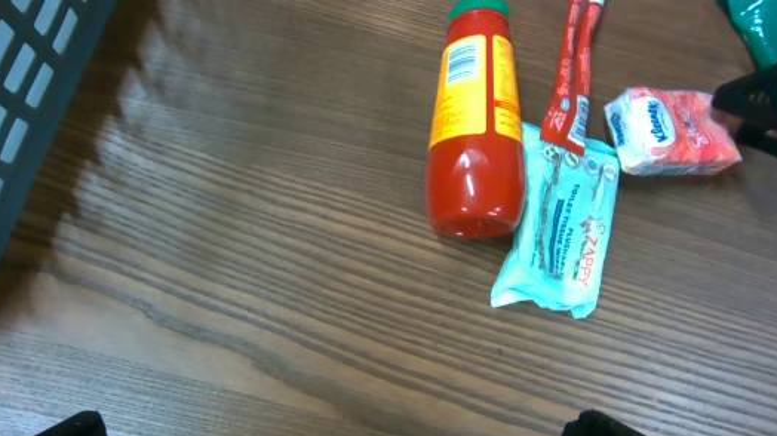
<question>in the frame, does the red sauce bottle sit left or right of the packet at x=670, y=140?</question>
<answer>Left.</answer>
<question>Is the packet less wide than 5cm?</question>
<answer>No.</answer>
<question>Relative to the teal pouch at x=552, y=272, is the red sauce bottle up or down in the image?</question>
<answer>Up.</answer>
